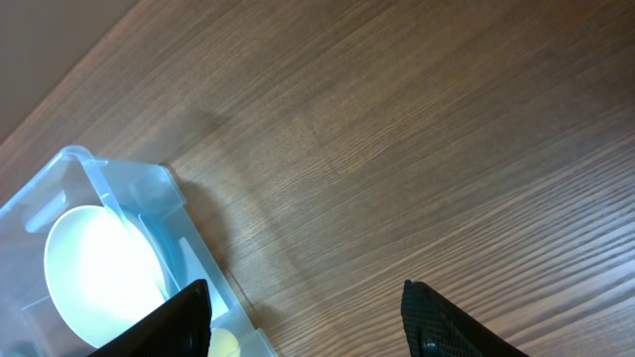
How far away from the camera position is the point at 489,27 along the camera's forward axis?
13.77 inches

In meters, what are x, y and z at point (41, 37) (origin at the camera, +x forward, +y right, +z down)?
(0.443, -0.380, -0.195)

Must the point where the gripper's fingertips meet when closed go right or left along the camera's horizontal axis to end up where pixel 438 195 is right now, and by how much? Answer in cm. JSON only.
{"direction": "right", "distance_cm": 14.3}

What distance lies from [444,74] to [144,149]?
0.43 meters

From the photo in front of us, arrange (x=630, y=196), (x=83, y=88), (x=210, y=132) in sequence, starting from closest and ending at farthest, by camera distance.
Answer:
(x=630, y=196) < (x=210, y=132) < (x=83, y=88)

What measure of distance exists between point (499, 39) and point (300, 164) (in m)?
0.27

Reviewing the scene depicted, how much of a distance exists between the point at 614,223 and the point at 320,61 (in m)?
0.36

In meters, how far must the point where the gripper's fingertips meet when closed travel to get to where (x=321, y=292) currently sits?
0.34

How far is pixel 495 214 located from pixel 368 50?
0.24 m

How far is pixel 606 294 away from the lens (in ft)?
1.08

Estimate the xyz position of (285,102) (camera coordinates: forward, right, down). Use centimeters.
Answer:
(41.8, -3.8, -9.7)

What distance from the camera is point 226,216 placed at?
0.45 m

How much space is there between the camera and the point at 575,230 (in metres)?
0.34

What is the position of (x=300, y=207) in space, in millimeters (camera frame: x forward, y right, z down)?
(417, -19, 39)

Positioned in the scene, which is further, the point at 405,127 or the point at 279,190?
the point at 279,190

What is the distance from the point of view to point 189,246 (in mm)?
448

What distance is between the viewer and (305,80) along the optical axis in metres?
0.41

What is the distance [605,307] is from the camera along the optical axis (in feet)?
1.08

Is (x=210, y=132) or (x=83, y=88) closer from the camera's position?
(x=210, y=132)

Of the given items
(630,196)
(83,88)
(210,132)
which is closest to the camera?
(630,196)

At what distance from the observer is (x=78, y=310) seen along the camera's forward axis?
0.45m

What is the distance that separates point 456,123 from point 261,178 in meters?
0.25

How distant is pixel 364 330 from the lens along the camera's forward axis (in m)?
0.40

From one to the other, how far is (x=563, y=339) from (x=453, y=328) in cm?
39.2

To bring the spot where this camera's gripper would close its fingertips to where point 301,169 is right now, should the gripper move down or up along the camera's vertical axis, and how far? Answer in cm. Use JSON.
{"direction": "up", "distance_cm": 4.6}

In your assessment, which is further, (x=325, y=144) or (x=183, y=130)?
(x=183, y=130)

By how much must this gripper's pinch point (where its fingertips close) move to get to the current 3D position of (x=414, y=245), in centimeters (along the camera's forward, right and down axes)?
(28.6, 11.8, 4.6)
